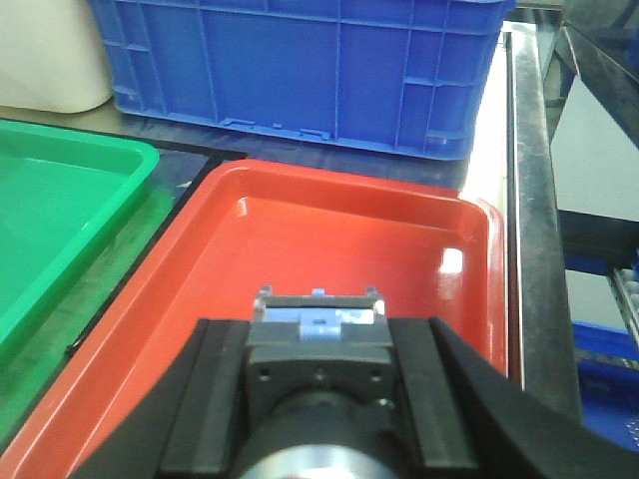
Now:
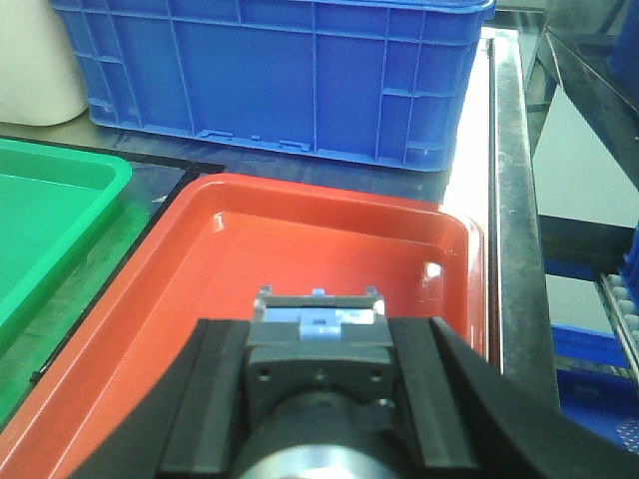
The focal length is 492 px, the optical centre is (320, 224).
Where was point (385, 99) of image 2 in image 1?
[407, 88]
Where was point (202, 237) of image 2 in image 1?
[226, 220]
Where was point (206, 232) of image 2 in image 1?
[230, 216]
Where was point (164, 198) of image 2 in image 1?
[188, 183]
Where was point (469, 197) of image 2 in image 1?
[488, 185]
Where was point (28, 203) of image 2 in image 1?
[57, 186]
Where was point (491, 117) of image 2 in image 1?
[510, 108]
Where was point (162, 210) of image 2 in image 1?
[187, 195]
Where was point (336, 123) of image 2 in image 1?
[357, 112]
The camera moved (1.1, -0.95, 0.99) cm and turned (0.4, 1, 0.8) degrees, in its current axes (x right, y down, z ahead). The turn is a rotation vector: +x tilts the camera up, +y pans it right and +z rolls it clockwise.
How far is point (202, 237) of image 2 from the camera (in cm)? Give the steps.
Match in image 1: (226, 220)
Lens distortion: small
Without the rotation = (226, 220) rotated by (-0.4, -1, -0.8) degrees = (217, 225)
Disparity in x = 217 − 202 = 15 px
Pixels from centre = 217 − 320 = -103 px
Depth = (focal length × move right − pixels from centre × move ahead) / disparity = (492 × 1.1 − (-103) × 0.99) / 15 = (541.2 − (-101.97)) / 15 = 643.17 / 15 = 42.9 cm
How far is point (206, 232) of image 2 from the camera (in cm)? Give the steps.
Match in image 1: (230, 216)
Lens distortion: small
Without the rotation = (230, 216) rotated by (-0.4, -1, -0.8) degrees = (221, 221)
Disparity in x = 221 − 206 = 15 px
Pixels from centre = 221 − 320 = -99 px
Depth = (focal length × move right − pixels from centre × move ahead) / disparity = (492 × 1.1 − (-99) × 0.99) / 15 = (541.2 − (-98.01)) / 15 = 639.21 / 15 = 42.6 cm
